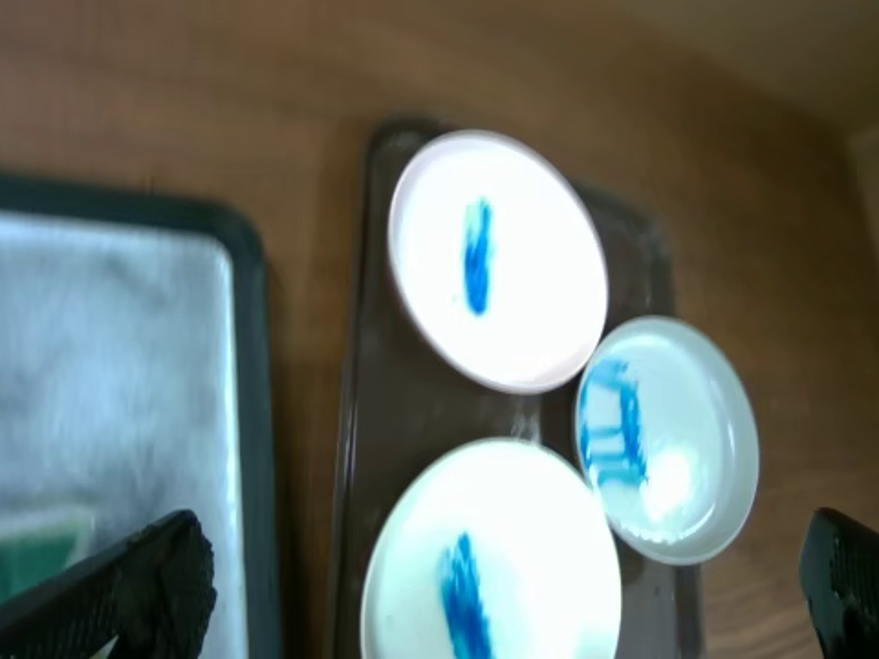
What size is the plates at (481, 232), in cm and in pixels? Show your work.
Actual size ≈ 18.6 cm
Endpoints: (436, 140), (558, 386)
Size in pixels = √((558 - 436)² + (386 - 140)²) = 275 px
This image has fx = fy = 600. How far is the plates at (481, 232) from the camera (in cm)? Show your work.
Distance from the camera = focal length · actual size / size in pixels = 600 · 18.6 / 275 = 40.6 cm
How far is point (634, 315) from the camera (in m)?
0.51
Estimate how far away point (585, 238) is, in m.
0.47
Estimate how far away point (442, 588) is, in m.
0.34
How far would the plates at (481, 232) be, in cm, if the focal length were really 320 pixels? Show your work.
Distance from the camera = focal length · actual size / size in pixels = 320 · 18.6 / 275 = 21.6 cm
